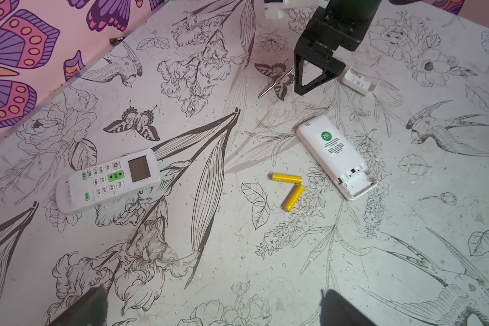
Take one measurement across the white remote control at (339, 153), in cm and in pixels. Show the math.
Actual size ≈ 5.7 cm
Endpoints: (321, 167), (352, 144)
Size in pixels = sqrt((352 - 321)^2 + (167 - 144)^2) = 39 px
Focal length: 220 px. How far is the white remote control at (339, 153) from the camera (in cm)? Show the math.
Depth = focal length * actual size / size in pixels = 220 * 5.7 / 39 = 32.2 cm
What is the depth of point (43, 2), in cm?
34.5
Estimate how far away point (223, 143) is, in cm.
35.6
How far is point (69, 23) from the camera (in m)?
0.388
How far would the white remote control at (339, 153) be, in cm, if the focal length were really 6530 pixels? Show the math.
Depth = focal length * actual size / size in pixels = 6530 * 5.7 / 39 = 954.4 cm
